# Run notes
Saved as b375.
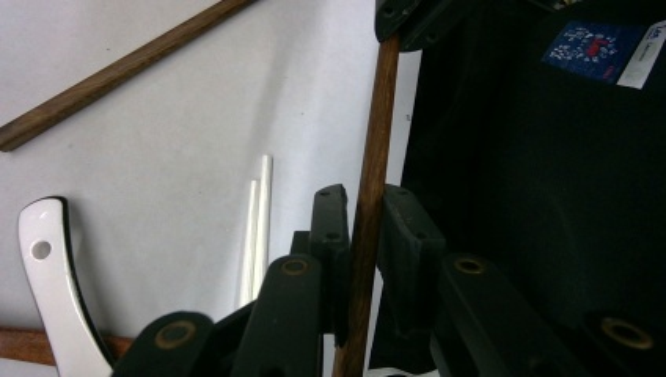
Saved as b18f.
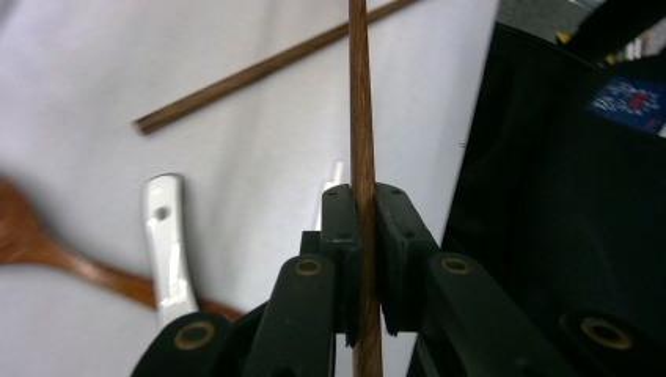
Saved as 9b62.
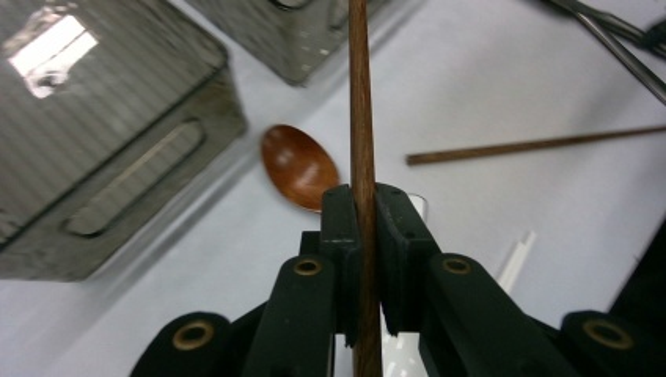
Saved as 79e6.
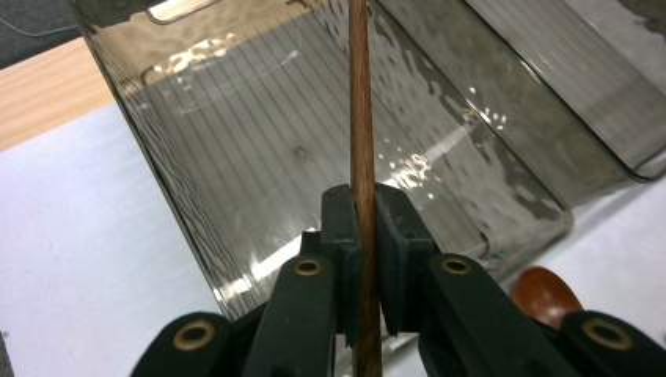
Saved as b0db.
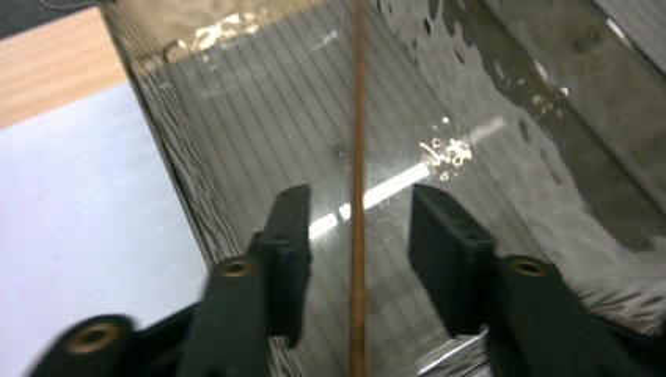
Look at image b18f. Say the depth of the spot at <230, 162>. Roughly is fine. 17 centimetres
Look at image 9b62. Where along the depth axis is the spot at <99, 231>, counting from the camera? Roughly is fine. 19 centimetres
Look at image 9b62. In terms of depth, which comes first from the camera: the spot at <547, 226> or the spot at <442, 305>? The spot at <442, 305>
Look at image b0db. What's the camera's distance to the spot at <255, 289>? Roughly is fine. 6 centimetres
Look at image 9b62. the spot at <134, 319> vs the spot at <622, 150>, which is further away The spot at <622, 150>
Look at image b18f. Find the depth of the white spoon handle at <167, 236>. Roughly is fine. 15 centimetres
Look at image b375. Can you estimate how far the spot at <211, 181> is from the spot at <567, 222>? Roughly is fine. 19 centimetres
